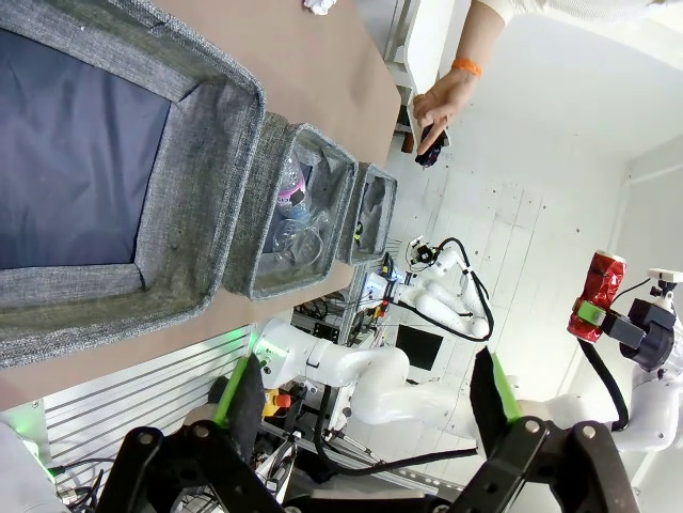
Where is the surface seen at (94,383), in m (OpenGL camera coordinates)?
(-0.383, -0.186, -0.488)

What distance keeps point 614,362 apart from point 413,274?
204.7cm

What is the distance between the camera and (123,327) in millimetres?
255

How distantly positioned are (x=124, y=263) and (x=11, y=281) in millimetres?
124

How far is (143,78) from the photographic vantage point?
275 millimetres

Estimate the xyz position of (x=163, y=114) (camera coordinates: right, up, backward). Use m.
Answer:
(-0.169, 0.137, -0.318)

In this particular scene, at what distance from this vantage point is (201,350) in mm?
769

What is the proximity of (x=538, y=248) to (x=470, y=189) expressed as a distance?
0.94 metres

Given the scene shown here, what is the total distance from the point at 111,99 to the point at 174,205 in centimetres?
13.1

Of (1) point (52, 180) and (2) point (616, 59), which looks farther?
(2) point (616, 59)

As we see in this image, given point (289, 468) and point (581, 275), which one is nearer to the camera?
point (289, 468)

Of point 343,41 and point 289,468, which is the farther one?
point 289,468

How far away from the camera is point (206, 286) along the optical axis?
0.35 metres

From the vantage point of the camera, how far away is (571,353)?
356.2 cm

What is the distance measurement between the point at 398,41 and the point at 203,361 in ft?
3.73

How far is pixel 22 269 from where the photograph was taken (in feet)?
0.73

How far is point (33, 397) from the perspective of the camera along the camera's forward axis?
24.8cm

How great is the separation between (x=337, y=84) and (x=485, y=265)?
3.51 metres

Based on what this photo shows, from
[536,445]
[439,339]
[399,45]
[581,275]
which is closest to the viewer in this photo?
[536,445]

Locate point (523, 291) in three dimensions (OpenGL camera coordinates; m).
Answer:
(1.851, -0.303, -3.723)

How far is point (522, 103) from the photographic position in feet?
10.22

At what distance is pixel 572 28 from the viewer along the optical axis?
5.412 feet

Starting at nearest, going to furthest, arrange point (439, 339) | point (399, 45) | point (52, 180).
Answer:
1. point (52, 180)
2. point (399, 45)
3. point (439, 339)
